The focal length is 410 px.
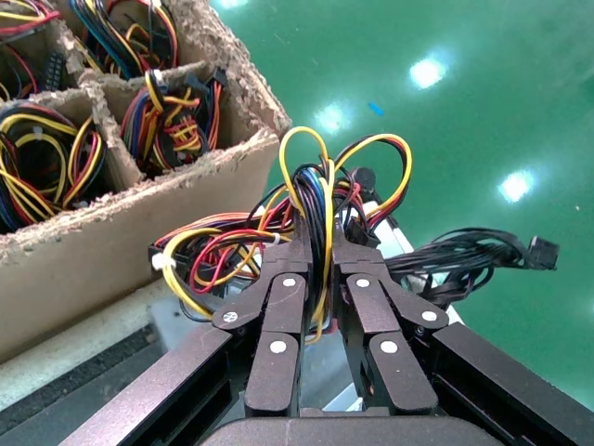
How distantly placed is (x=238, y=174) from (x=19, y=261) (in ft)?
0.46

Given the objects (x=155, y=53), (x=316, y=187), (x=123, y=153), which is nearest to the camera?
(x=316, y=187)

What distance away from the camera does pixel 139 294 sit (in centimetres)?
31.5

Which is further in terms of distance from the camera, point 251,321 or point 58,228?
point 58,228

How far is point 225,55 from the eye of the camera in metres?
0.31

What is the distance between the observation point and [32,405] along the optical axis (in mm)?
301

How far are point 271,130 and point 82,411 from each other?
0.872 feet

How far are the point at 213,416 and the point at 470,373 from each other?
0.187ft

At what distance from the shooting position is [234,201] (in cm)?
31.0

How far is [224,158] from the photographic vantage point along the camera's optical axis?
26.8 centimetres

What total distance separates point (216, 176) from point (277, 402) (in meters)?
0.21

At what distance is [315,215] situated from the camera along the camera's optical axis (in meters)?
0.15

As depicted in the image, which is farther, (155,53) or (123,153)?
(155,53)

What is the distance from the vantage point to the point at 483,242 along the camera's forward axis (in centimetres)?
31.4

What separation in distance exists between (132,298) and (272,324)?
0.25 m

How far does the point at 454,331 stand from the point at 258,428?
53 mm

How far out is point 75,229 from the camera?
0.706 feet

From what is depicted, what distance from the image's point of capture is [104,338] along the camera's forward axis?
292mm

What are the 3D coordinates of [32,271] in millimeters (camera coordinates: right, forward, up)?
(-146, 218, -27)

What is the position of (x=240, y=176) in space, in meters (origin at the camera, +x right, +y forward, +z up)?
(-0.040, 0.288, 0.033)

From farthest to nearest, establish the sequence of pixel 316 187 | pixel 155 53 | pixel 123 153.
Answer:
pixel 155 53
pixel 123 153
pixel 316 187

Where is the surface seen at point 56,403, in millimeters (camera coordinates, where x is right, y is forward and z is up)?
(-188, 309, -141)

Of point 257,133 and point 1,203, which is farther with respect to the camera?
point 257,133
